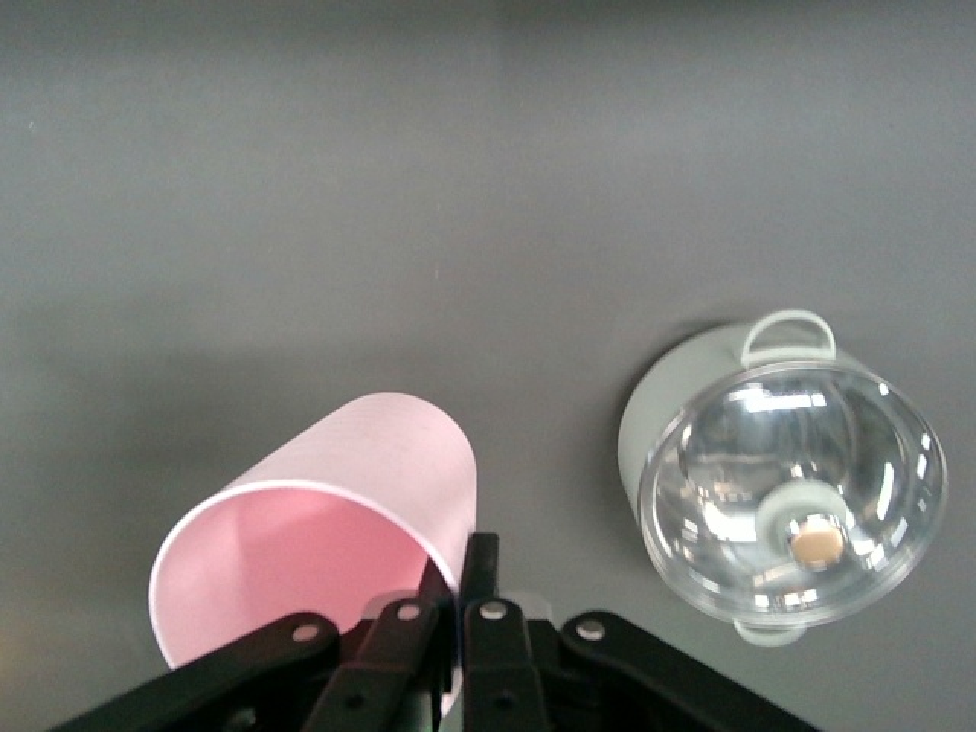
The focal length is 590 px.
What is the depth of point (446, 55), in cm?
50.9
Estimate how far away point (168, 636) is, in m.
0.142
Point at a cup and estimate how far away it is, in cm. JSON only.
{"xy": [333, 525], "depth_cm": 20.0}
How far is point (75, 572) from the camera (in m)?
0.706
